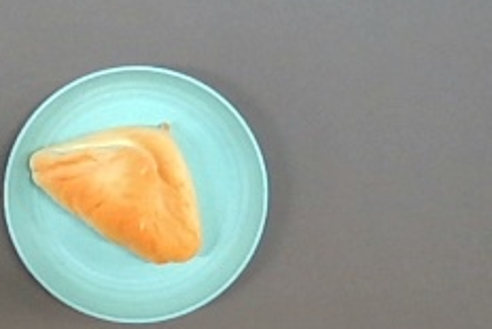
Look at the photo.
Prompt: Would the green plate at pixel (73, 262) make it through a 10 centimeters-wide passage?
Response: No

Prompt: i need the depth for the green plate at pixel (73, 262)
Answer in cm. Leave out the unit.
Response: 64.0

